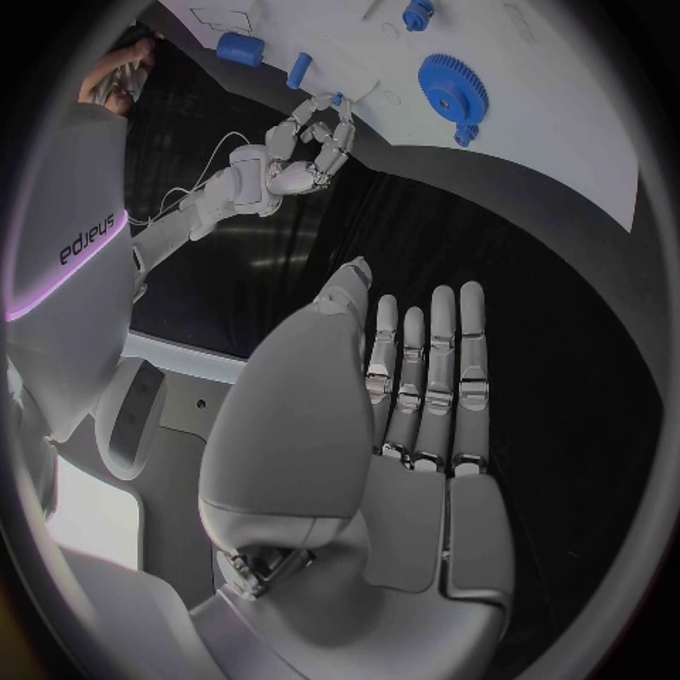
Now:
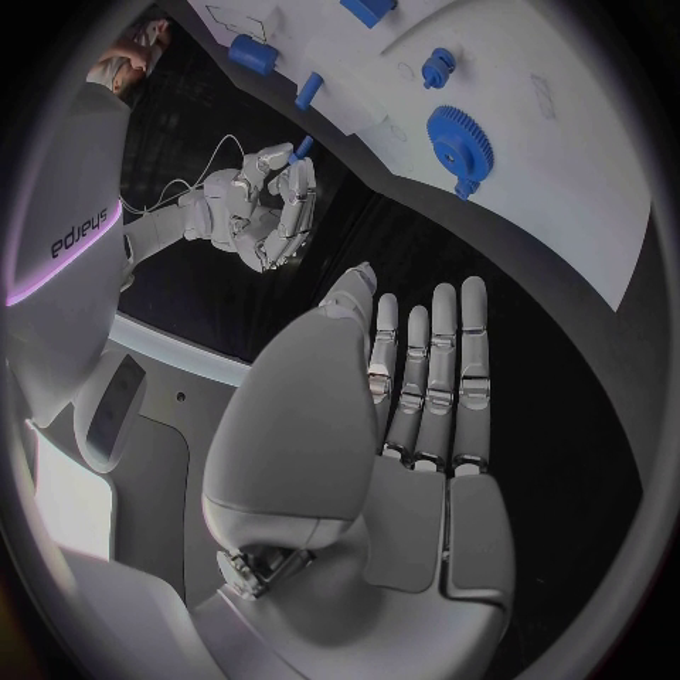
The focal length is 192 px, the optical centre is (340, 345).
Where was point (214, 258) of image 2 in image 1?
[222, 260]
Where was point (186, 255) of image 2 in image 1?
[194, 262]
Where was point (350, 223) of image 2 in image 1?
[354, 209]
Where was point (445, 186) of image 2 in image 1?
[445, 140]
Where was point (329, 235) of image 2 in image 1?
[334, 225]
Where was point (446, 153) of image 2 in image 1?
[441, 99]
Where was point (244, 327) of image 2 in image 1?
[258, 329]
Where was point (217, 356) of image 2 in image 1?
[234, 360]
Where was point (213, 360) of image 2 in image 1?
[230, 365]
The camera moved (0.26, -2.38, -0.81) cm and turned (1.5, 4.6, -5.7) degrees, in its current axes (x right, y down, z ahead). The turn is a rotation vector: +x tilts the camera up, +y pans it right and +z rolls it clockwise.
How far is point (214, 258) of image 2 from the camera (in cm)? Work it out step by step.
Same point in image 1: (222, 260)
Lens distortion: too large to triangulate
Depth ≈ 91.2 cm
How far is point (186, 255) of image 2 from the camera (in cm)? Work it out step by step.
Same point in image 1: (194, 262)
Lens distortion: too large to triangulate
Depth ≈ 82.9 cm
